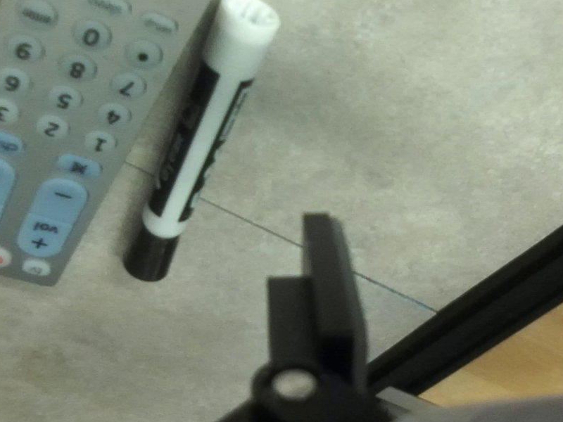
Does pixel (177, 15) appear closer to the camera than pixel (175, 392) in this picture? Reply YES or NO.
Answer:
YES
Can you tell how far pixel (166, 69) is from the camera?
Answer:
About 21.2 centimetres
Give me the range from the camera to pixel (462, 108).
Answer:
About 26.6 centimetres
